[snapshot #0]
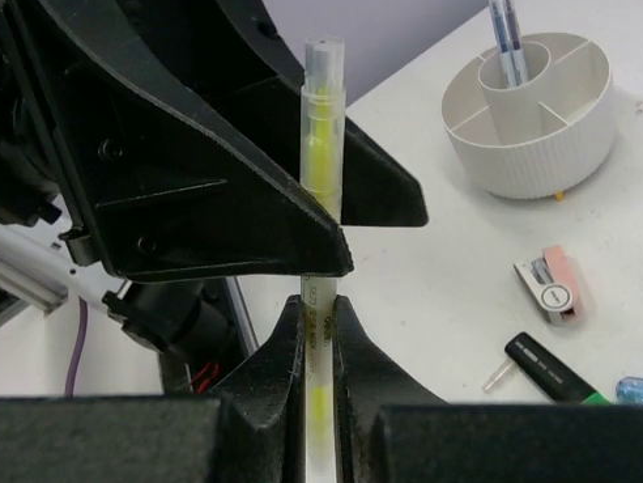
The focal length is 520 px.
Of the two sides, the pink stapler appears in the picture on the right.
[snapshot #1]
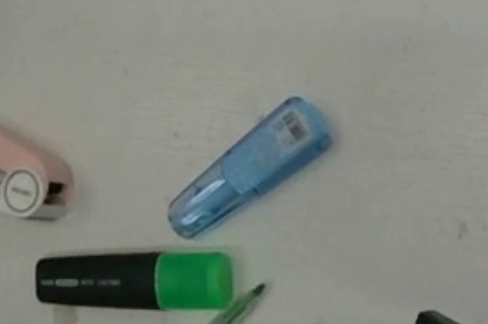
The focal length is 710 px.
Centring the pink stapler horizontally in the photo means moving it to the right.
